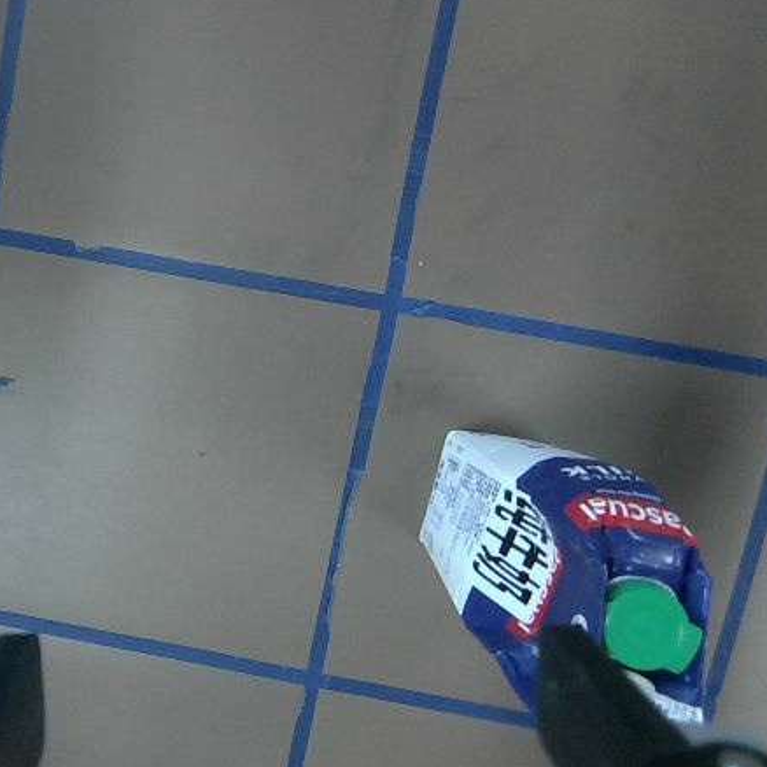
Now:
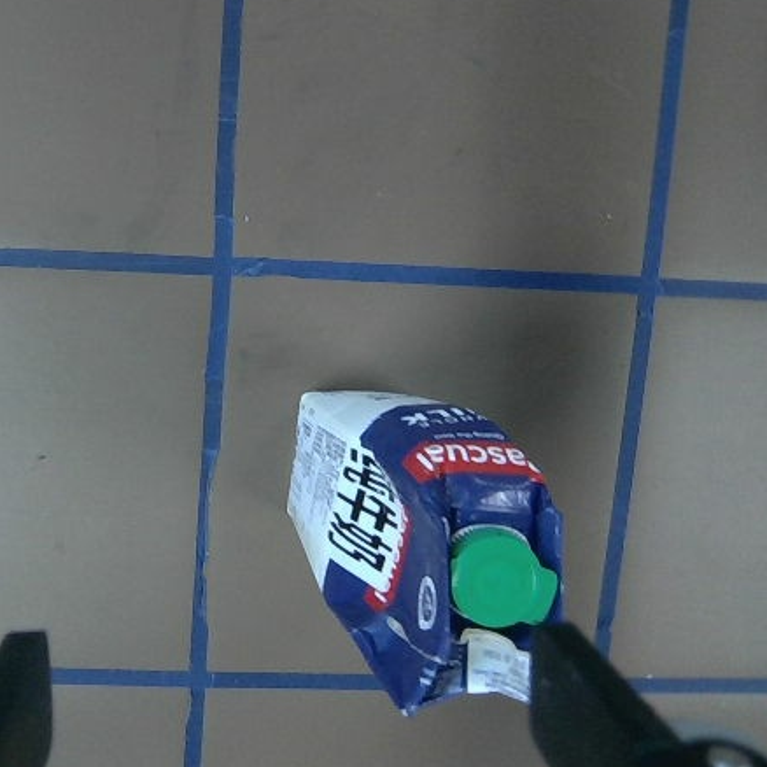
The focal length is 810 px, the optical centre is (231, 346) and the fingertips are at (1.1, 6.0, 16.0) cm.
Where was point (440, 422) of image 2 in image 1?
[600, 478]
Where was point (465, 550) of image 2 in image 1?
[619, 596]
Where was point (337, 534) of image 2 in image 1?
[483, 565]
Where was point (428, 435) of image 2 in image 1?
[589, 488]
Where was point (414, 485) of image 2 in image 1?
[576, 532]
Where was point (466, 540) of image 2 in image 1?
[620, 588]
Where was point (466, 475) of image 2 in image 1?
[624, 529]
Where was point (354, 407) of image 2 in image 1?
[507, 451]
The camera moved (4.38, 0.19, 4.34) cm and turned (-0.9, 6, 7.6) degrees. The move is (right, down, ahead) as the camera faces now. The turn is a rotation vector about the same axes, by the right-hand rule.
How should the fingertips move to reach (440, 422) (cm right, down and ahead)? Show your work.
Match in image 1: (600, 478)
Lens distortion: small
Corrected for the turn = (600, 478) rotated by (0.9, -6, -7.6) degrees = (514, 418)
Shift in x = 514 - 440 = 74 px
Pixels from centre = 514 - 231 = 283 px
Depth = (focal length · move right - pixels from centre · move ahead) / shift = (810 · 4.38 - 283 · 4.34) / 74 = (3547.8 - 1228.22) / 74 = 2319.58 / 74 = 31.3 cm
Right of the camera = (x - centre x) · depth / focal length = (440 - 231) · 31.3 / 810 = 8.1 cm
Down from the camera = (y - centre y) · depth / focal length = (422 - 346) · 31.3 / 810 = 2.9 cm
From the fingertips = (right, down, depth) - fingertips = (8.1, 2.9, 31.3) - (1.1, 6.0, 16.0) = (7.0, -3.1, 15.3) cm
If I closed now, would that point be between the fingertips? no
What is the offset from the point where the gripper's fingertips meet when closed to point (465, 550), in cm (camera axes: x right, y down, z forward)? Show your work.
Match in image 1: (619, 596)
Lens distortion: small
Corrected for the turn = (619, 596) rotated by (0.9, -6, -7.6) degrees = (545, 526)
Shift in x = 545 - 465 = 80 px
Pixels from centre = 545 - 231 = 314 px
Depth = (focal length · move right - pixels from centre · move ahead) / shift = (810 · 4.38 - 314 · 4.34) / 80 = (3547.8 - 1362.76) / 80 = 2185.04 / 80 = 27.3 cm
Right of the camera = (x - centre x) · depth / focal length = (465 - 231) · 27.3 / 810 = 7.9 cm
Down from the camera = (y - centre y) · depth / focal length = (550 - 346) · 27.3 / 810 = 6.9 cm
From the fingertips = (right, down, depth) - fingertips = (7.9, 6.9, 27.3) - (1.1, 6.0, 16.0) = (6.8, 0.9, 11.3) cm
If I closed now, would that point be between the fingertips? no
